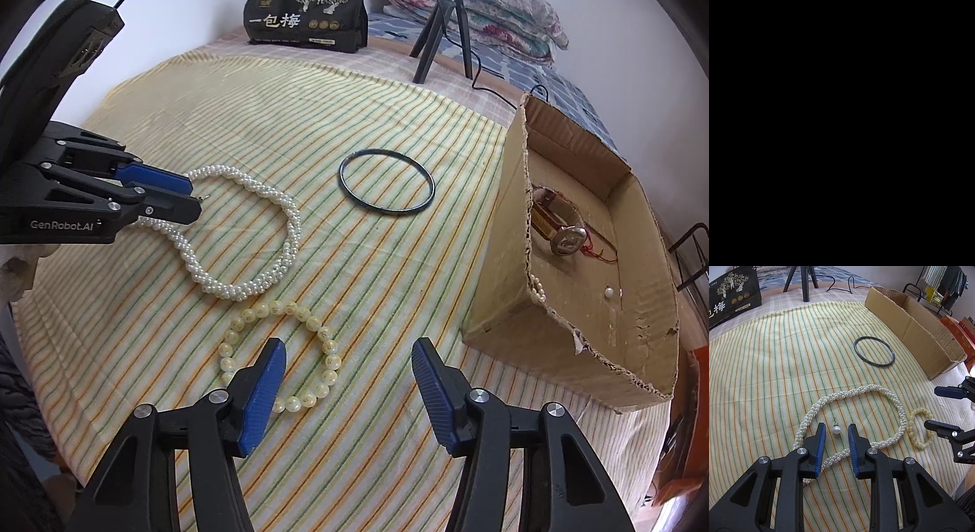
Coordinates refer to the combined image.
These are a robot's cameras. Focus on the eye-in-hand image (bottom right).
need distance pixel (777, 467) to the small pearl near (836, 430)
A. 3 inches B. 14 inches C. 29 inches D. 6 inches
A. 3 inches
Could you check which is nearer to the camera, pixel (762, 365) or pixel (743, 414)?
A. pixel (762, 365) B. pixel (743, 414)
B. pixel (743, 414)
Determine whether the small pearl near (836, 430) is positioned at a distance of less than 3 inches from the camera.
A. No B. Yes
A. No
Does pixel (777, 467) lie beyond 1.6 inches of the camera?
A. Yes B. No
A. Yes
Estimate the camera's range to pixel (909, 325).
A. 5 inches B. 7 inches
B. 7 inches
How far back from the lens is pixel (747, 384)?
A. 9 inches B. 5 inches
B. 5 inches
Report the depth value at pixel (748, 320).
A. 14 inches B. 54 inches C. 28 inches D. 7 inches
D. 7 inches
